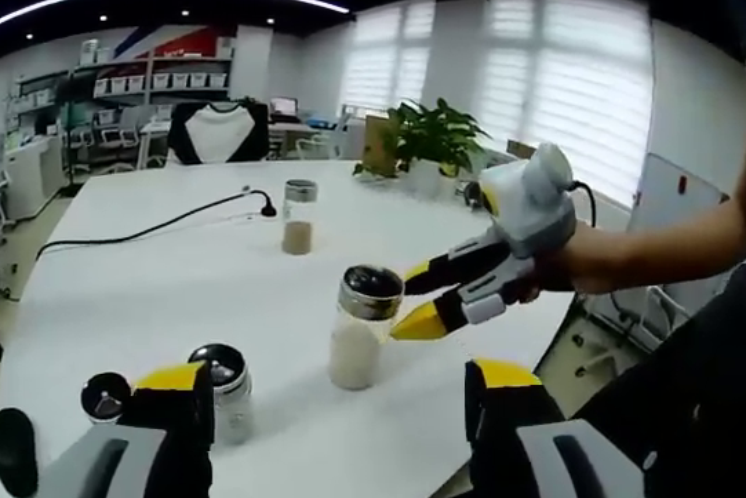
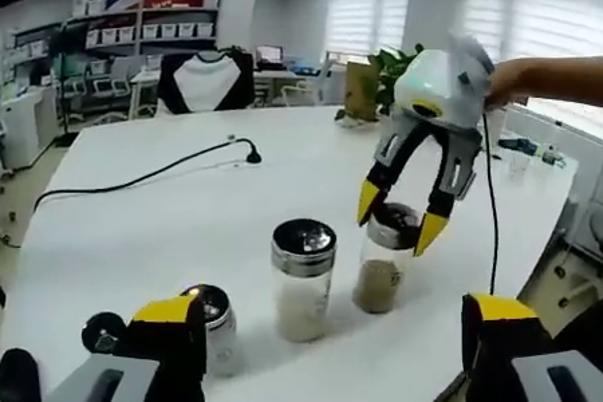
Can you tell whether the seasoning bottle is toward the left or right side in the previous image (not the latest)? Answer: left
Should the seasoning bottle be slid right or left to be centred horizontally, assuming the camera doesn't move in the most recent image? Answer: left
